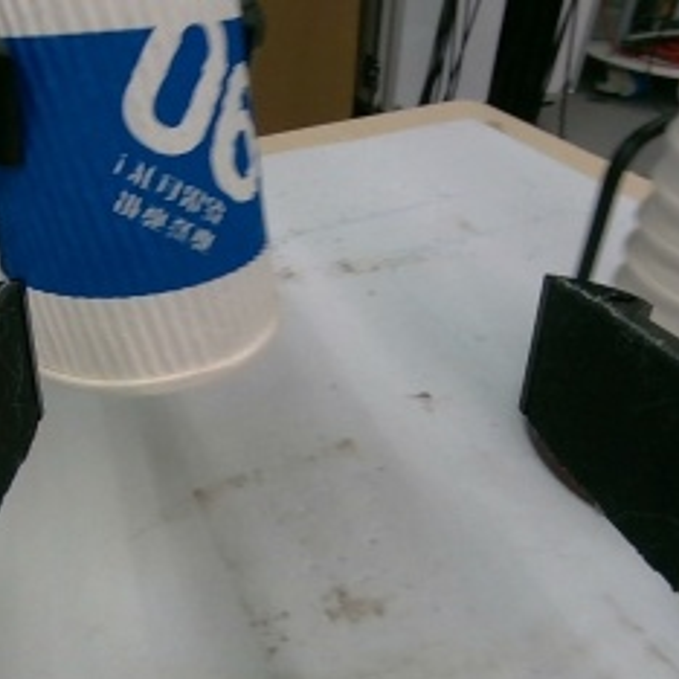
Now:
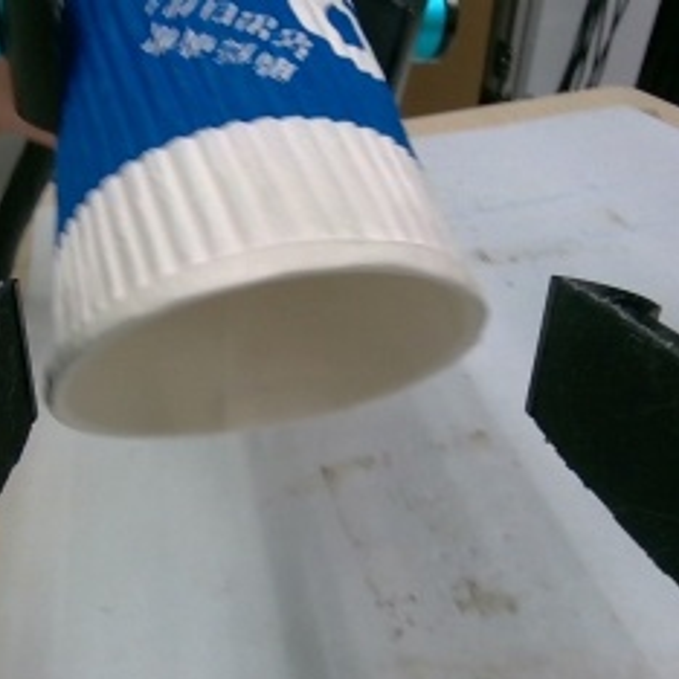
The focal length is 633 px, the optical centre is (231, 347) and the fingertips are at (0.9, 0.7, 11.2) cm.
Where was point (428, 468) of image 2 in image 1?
[297, 481]
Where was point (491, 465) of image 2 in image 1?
[357, 472]
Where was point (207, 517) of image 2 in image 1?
[77, 555]
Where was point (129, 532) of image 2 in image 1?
out of view
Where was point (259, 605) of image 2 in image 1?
[133, 639]
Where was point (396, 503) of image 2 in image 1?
[267, 519]
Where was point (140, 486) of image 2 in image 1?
[6, 529]
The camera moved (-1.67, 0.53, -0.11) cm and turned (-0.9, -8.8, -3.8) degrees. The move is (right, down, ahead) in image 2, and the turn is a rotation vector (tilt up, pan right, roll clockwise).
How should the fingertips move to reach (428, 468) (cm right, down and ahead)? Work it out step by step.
Match in image 1: (297, 481)
Lens distortion: small
Corrected for the turn = (297, 481) rotated by (0.9, 8.8, 3.8) degrees = (388, 482)
Shift in x = 388 - 428 = -40 px
Pixels from centre = 388 - 231 = 157 px
Depth = (focal length × move right - pixels from centre × move ahead) / shift = (633 × (-1.67) - 157 × (-0.11)) / (-40) = (-1057.11 - (-17.27)) / (-40) = -1039.84 / (-40) = 26.0 cm
Right of the camera = (x - centre x) × depth / focal length = (428 - 231) × 26.0 / 633 = 8.1 cm
Down from the camera = (y - centre y) × depth / focal length = (468 - 347) × 26.0 / 633 = 5.0 cm
From the fingertips = (right, down, depth) - fingertips = (8.1, 5.0, 26.0) - (0.9, 0.7, 11.2) = (7.2, 4.3, 14.8) cm
Between the fingers? no
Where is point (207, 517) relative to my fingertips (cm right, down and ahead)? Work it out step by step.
Match in image 1: (77, 555)
Lens distortion: small
Corrected for the turn = (77, 555) rotated by (0.9, 8.8, 3.8) degrees = (165, 532)
Shift in x = 165 - 207 = -42 px
Pixels from centre = 165 - 231 = -66 px
Depth = (focal length × move right - pixels from centre × move ahead) / shift = (633 × (-1.67) - (-66) × (-0.11)) / (-42) = (-1057.11 - 7.26) / (-42) = -1064.37 / (-42) = 25.3 cm
Right of the camera = (x - centre x) × depth / focal length = (207 - 231) × 25.3 / 633 = -1.0 cm
Down from the camera = (y - centre y) × depth / focal length = (517 - 347) × 25.3 / 633 = 6.8 cm
From the fingertips = (right, down, depth) - fingertips = (-1.0, 6.8, 25.3) - (0.9, 0.7, 11.2) = (-1.9, 6.1, 14.1) cm
Between the fingers? no
